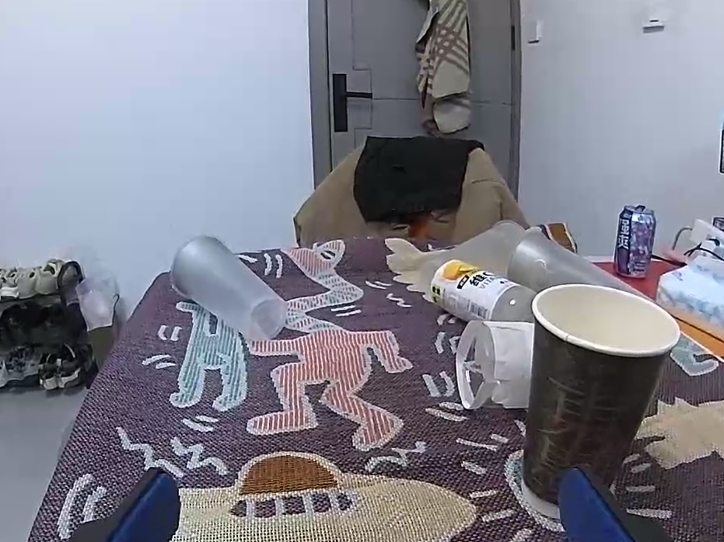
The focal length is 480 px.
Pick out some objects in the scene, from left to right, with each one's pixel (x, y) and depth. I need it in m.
- frosted plastic cup: [204, 271]; 0.531 m
- white bottle: [468, 292]; 0.508 m
- white plastic cup: [494, 359]; 0.352 m
- frosted plastic cup: [537, 262]; 0.567 m
- dark brown paper cup: [600, 353]; 0.213 m
- purple drink can: [636, 228]; 0.662 m

